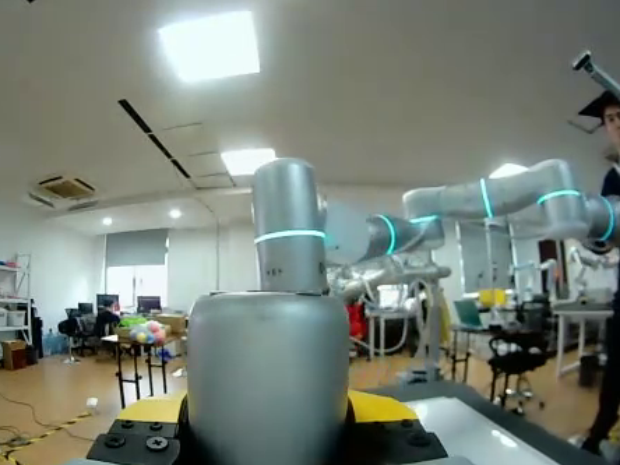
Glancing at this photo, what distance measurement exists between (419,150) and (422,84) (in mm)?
1198

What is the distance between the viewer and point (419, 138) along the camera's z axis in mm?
3022

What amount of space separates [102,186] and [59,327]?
231.8 centimetres

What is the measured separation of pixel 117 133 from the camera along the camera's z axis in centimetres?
231.2

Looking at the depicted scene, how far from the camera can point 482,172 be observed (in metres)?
3.779

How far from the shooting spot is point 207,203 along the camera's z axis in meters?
4.367

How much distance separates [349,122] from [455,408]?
2674 mm

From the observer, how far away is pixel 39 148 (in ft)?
6.627

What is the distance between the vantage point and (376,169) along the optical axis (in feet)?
12.503

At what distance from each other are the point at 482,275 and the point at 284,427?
5995 millimetres

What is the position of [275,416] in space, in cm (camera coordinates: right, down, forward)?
(-0.8, 4.8, 6.6)

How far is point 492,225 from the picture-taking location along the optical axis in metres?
4.542

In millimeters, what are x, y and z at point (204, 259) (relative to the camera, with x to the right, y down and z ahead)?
(-1793, 436, 4808)

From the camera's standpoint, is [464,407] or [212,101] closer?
[464,407]

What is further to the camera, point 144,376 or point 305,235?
point 144,376

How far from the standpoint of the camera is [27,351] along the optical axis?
96.20 inches

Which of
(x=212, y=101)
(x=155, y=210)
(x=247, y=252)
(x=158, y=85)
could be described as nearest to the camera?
(x=158, y=85)
